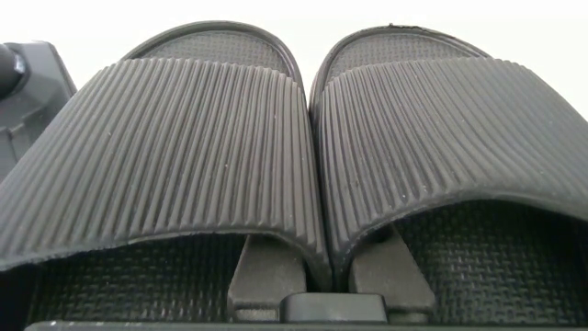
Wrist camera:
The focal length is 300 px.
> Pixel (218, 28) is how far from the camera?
It's roughly 0.150 m from the lens.
